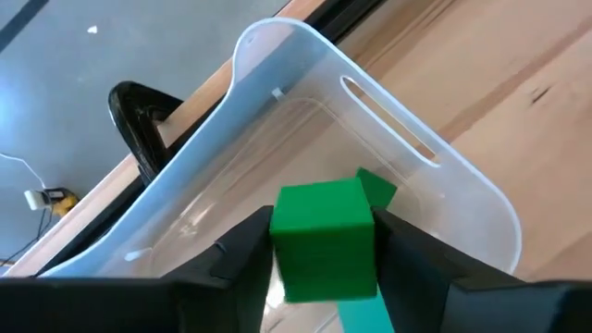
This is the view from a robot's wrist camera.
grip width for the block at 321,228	2.9 centimeters
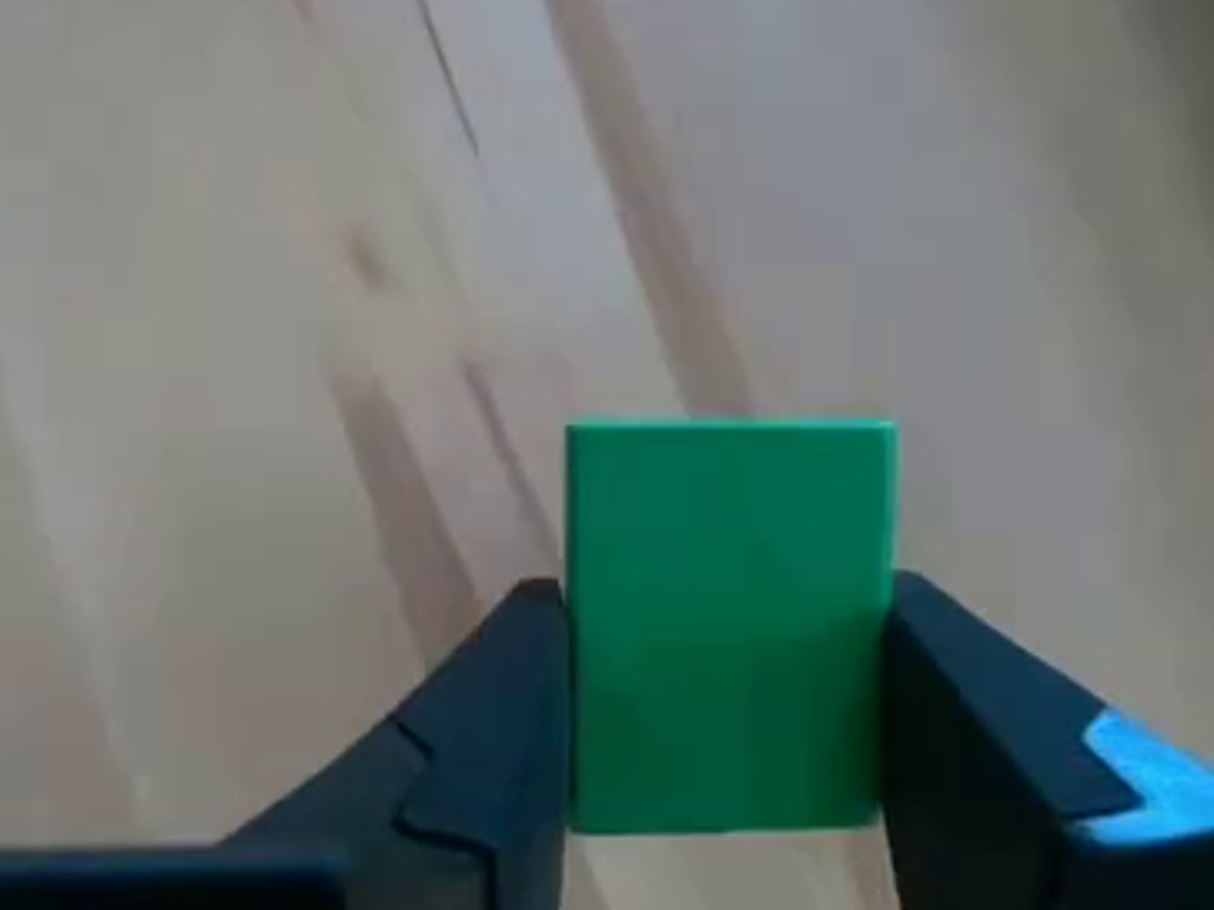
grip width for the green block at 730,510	2.7 centimeters
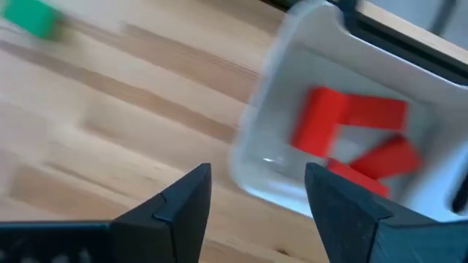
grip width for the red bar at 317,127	3.7 centimeters
